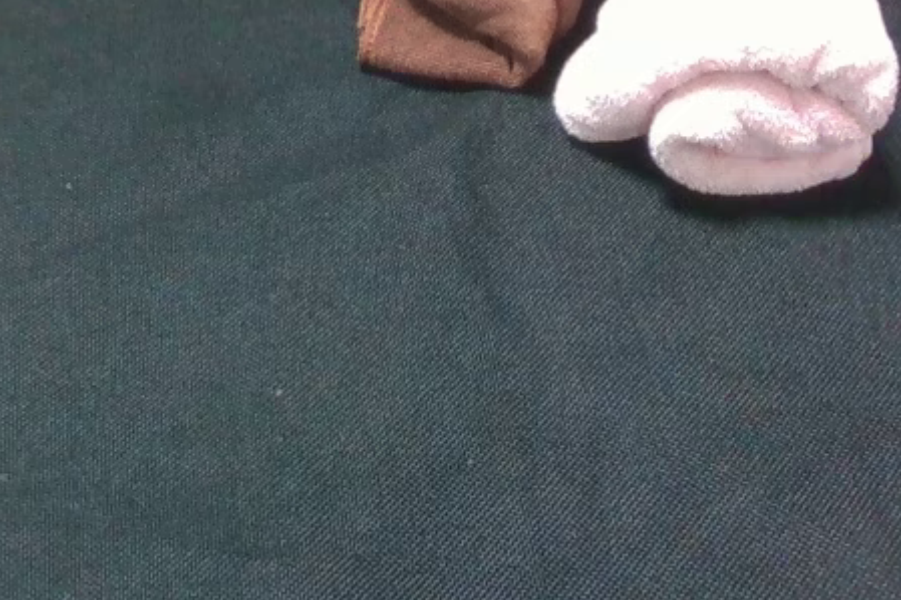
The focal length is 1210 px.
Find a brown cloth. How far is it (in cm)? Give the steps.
Location: (478, 1)
Endpoints: (362, 16), (576, 16)
Size in pixels = 576 - 362 = 214 px
True size ≈ 8.5 cm
Distance from the camera = focal length · true size / size in pixels = 1210 · 8.5 / 214 = 48.1 cm
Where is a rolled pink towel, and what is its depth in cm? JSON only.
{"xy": [737, 65], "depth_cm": 41.7}
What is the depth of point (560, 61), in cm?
49.8
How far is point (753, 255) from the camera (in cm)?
44.9
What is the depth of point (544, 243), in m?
0.455
